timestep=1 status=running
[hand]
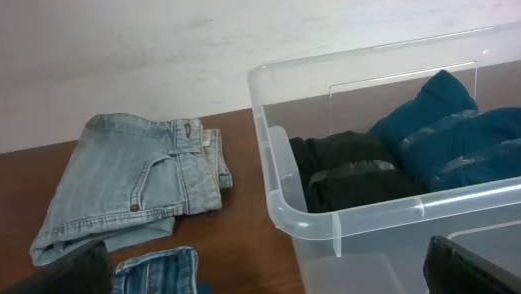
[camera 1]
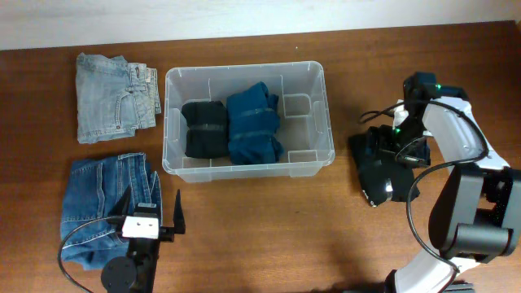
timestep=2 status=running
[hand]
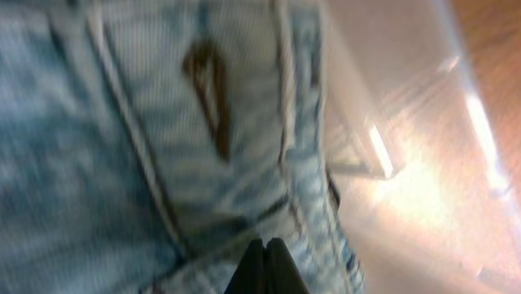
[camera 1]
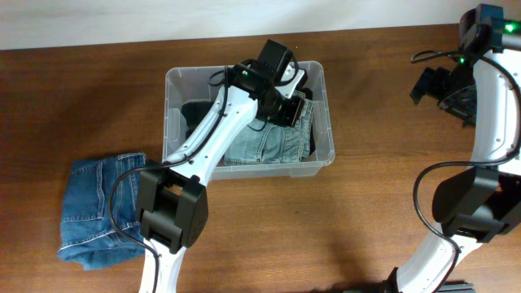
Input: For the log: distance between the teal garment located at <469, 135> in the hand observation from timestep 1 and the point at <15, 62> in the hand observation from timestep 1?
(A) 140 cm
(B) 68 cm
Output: (B) 68 cm
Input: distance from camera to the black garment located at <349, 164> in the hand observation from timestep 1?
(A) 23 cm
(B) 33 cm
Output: (B) 33 cm
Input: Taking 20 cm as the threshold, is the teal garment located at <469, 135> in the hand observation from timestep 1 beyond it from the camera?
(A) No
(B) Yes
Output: (B) Yes
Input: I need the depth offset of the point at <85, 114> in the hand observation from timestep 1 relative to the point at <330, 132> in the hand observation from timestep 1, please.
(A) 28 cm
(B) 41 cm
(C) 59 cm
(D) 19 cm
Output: (D) 19 cm
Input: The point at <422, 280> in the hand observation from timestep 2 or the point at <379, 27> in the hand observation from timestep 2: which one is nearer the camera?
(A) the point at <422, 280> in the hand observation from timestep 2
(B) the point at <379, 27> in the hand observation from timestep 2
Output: (B) the point at <379, 27> in the hand observation from timestep 2
